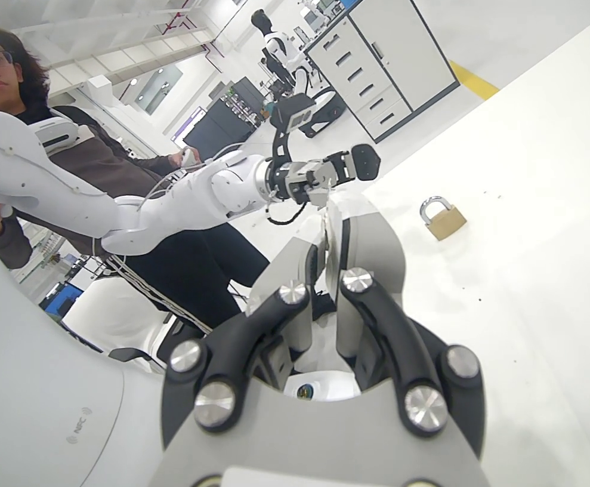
Say which is nearer to the lens: the spot at column 436, row 350 or the spot at column 353, row 20.
=> the spot at column 436, row 350
Say which is nearer to the lens: the spot at column 279, row 197 or the spot at column 400, row 150.
=> the spot at column 279, row 197
Say which is nearer to the lens: the spot at column 320, row 169 or the spot at column 410, row 122.
=> the spot at column 320, row 169
